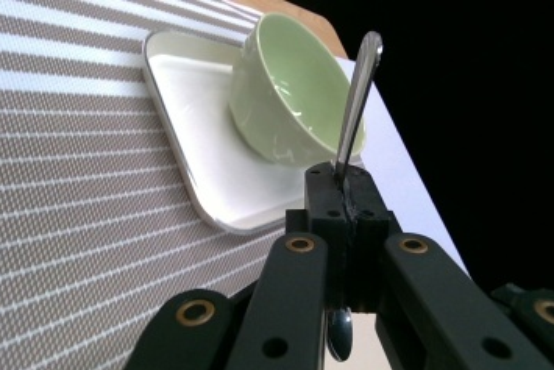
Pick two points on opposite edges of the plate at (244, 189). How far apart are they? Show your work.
Real size ≈ 15.2 cm
Opposite edges: (190, 35), (264, 227)
Size in pixels = √((264 − 190)² + (227 − 35)²) = 206 px
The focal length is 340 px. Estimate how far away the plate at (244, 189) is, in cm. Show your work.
Depth = focal length × real size / size in pixels = 340 × 15.2 / 206 = 25.1 cm
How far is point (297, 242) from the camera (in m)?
0.078
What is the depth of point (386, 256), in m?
0.074
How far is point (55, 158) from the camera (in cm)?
16.6
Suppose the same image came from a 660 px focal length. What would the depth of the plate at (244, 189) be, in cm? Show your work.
Depth = focal length × real size / size in pixels = 660 × 15.2 / 206 = 48.7 cm
